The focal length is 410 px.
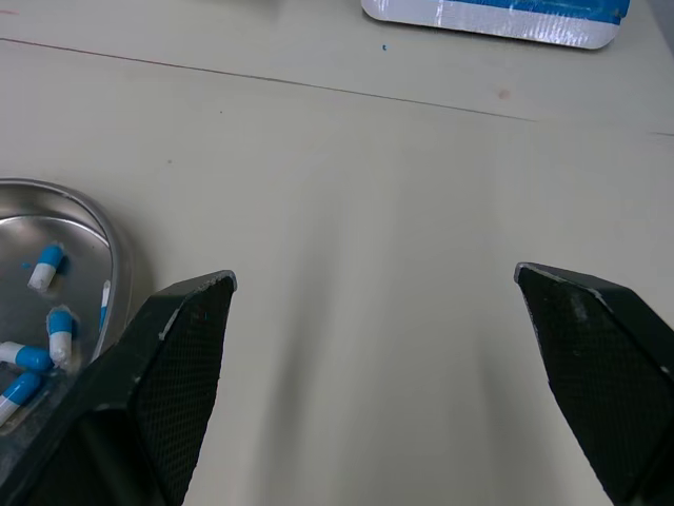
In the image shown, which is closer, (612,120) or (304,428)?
(304,428)

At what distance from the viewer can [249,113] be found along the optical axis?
0.24 meters

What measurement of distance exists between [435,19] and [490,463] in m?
0.29

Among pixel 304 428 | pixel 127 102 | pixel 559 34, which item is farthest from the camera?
pixel 559 34

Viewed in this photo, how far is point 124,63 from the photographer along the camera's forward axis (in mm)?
266

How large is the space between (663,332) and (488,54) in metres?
0.29

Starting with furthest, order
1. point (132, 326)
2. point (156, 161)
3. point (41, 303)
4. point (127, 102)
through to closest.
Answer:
point (127, 102) > point (156, 161) > point (41, 303) > point (132, 326)

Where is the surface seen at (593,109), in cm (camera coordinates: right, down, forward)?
(17.0, -9.5, 26.8)

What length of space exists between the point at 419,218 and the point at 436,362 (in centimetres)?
7.5

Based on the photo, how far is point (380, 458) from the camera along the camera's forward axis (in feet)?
0.48

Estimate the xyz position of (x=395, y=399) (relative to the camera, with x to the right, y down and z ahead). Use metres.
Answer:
(0.022, 0.056, 0.157)

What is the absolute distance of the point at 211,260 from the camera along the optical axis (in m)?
0.18

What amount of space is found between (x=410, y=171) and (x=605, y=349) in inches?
6.66

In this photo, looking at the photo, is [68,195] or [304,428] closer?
[304,428]

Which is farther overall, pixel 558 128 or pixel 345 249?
pixel 558 128

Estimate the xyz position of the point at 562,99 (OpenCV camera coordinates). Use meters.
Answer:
(0.151, -0.103, 0.272)

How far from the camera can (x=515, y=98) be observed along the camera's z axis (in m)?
0.27

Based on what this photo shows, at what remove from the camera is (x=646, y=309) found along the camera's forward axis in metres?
0.07

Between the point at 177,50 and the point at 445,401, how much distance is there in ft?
0.90

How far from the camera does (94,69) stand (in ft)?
0.86

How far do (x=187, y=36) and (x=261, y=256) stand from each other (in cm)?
19.6

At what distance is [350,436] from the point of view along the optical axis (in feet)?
0.49

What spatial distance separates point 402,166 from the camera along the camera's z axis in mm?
228
